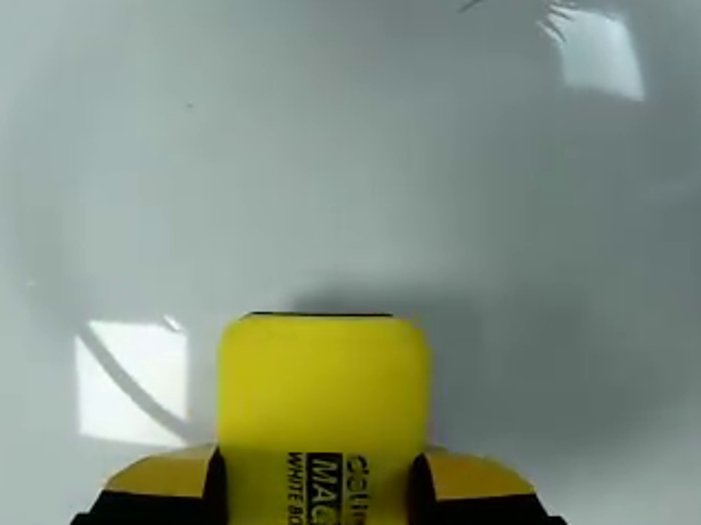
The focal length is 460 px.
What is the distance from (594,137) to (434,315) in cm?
9.8

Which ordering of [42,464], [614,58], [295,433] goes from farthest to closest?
[614,58], [42,464], [295,433]

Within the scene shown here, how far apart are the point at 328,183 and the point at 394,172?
0.076 feet

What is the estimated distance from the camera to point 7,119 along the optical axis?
15.3cm

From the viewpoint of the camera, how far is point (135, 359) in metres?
0.146

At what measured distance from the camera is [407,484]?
0.092 metres

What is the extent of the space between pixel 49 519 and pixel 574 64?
28.6cm

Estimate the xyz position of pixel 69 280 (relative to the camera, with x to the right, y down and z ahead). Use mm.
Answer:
(-102, 7, 147)

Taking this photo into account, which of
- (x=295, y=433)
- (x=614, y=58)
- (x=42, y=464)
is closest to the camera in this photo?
(x=295, y=433)

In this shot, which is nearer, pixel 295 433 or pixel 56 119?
pixel 295 433

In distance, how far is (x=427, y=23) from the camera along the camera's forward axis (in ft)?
0.543

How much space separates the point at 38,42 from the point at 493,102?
0.199 m

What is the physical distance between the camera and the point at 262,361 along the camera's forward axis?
9.4 cm

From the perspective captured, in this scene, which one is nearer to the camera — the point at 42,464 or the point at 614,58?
the point at 42,464

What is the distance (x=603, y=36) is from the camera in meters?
0.170

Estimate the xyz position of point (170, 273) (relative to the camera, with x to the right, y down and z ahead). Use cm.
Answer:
(-6.1, 0.4, 15.0)

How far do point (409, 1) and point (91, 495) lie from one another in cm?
23.1

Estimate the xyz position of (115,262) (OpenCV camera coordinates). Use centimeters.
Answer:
(-8.3, 0.0, 14.9)

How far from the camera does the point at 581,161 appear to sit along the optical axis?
0.532 feet

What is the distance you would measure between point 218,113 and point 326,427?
0.385ft

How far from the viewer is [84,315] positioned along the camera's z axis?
146 millimetres

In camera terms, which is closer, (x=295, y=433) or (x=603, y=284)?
(x=295, y=433)

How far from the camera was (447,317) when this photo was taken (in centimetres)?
15.3
